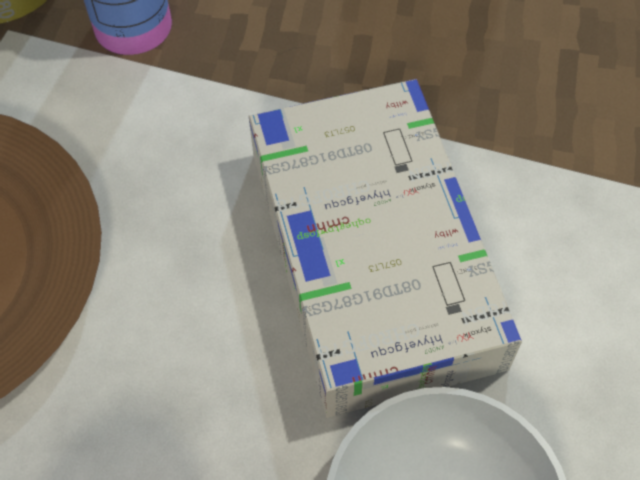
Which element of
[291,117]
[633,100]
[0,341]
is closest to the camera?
[0,341]

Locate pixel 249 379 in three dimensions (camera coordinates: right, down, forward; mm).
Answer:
(-35, 68, 453)

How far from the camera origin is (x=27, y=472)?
43.2cm

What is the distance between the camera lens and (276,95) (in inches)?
21.25

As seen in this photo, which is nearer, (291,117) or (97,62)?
(291,117)

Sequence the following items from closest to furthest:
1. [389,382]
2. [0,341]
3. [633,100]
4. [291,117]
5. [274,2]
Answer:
[389,382] < [0,341] < [291,117] < [633,100] < [274,2]

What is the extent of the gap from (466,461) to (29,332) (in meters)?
0.219

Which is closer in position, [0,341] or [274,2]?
[0,341]

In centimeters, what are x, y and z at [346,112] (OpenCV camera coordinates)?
(1.4, -6.7, 48.6)

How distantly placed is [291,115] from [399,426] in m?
0.170

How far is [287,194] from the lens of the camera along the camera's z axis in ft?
1.514

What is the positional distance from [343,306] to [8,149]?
8.40 inches

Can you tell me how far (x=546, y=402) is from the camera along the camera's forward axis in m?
0.446

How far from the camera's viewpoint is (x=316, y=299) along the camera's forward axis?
1.420 feet

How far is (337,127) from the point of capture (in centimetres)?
48.1

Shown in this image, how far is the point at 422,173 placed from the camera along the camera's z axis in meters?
0.467

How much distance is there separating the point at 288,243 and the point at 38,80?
20.4 cm

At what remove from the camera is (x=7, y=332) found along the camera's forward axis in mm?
457

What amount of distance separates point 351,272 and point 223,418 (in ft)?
0.306

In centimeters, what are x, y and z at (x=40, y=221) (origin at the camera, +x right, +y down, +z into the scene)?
(-14.8, -1.0, 48.9)

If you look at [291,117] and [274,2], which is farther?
[274,2]

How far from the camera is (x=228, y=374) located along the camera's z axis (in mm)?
455

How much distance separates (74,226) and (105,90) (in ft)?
0.329
